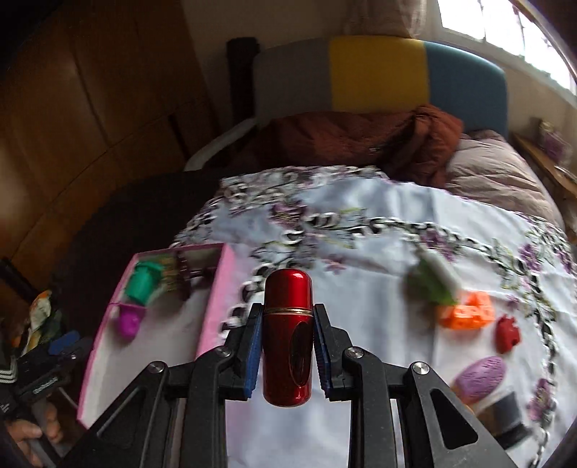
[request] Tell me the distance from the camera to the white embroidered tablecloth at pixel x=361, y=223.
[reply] Approximately 0.302 m.
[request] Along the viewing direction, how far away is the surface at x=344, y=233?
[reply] Approximately 0.293 m.
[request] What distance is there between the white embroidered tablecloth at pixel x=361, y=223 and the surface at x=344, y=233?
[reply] Approximately 0.033 m.
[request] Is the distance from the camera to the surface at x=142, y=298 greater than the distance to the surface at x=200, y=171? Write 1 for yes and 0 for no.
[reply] 0
